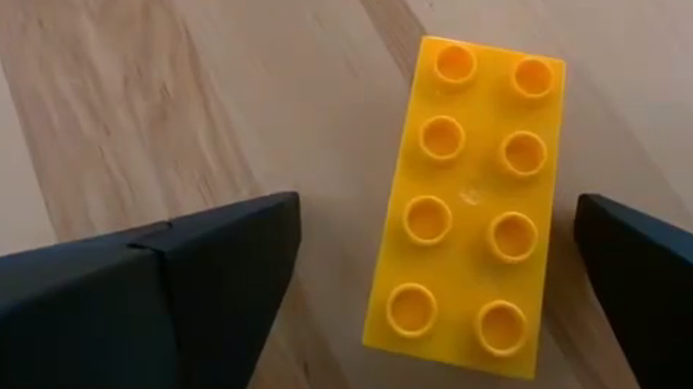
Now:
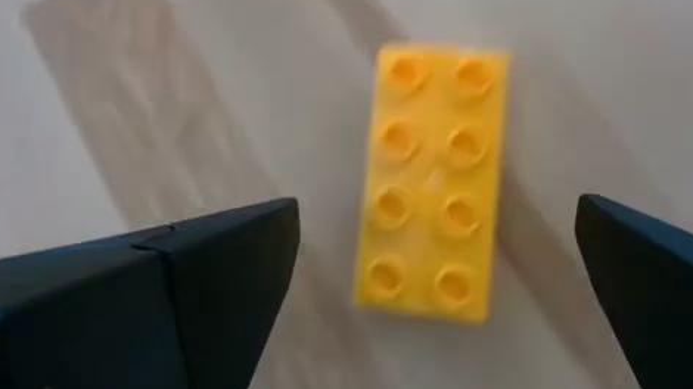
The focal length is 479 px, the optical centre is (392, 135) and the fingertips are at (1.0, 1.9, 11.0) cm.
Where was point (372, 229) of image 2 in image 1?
[398, 245]
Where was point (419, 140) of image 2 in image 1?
[464, 143]
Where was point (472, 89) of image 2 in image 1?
[530, 91]
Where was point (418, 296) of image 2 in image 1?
[450, 339]
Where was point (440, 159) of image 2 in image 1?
[489, 167]
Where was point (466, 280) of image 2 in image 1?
[516, 322]
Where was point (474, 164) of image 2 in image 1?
[530, 176]
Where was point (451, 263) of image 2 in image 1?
[498, 297]
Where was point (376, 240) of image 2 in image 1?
[402, 261]
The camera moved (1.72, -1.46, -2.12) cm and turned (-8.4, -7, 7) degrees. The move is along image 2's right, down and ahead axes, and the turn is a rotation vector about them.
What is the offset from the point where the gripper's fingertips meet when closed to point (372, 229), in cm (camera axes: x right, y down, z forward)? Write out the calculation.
Same point in image 1: (398, 245)
Lens distortion: small
With the camera's turn undone = (398, 245) rotated by (8.4, 7, -7) degrees = (465, 169)
Parallax in x = 465 − 372 = 93 px
Pixels from centre = 465 − 392 = 73 px
Depth = (focal length × move right − pixels from centre × move ahead) / parallax = (479 × 1.72 − 73 × (-2.12)) / 93 = (823.88 − (-154.76)) / 93 = 978.64 / 93 = 10.5 cm
Right of the camera = (x − centre x) × depth / focal length = (372 − 392) × 10.5 / 479 = -0.4 cm
Down from the camera = (y − centre y) × depth / focal length = (229 − 135) × 10.5 / 479 = 2.1 cm
Offset = (right, down, depth) − fingertips = (-0.4, 2.1, 10.5) − (1.0, 1.9, 11.0) = (-1.4, 0.2, -0.5) cm
Between the fingers? yes
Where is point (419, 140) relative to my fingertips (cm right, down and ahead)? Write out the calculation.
Same point in image 1: (464, 143)
Lens distortion: small
With the camera's turn undone = (464, 143) rotated by (8.4, 7, -7) degrees = (522, 59)
Parallax in x = 522 − 419 = 103 px
Pixels from centre = 522 − 392 = 130 px
Depth = (focal length × move right − pixels from centre × move ahead) / parallax = (479 × 1.72 − 130 × (-2.12)) / 103 = (823.88 − (-275.6)) / 103 = 1099.48 / 103 = 10.7 cm
Right of the camera = (x − centre x) × depth / focal length = (419 − 392) × 10.7 / 479 = 0.6 cm
Down from the camera = (y − centre y) × depth / focal length = (140 − 135) × 10.7 / 479 = 0.1 cm
Offset = (right, down, depth) − fingertips = (0.6, 0.1, 10.7) − (1.0, 1.9, 11.0) = (-0.4, -1.8, -0.3) cm
Between the fingers? maybe
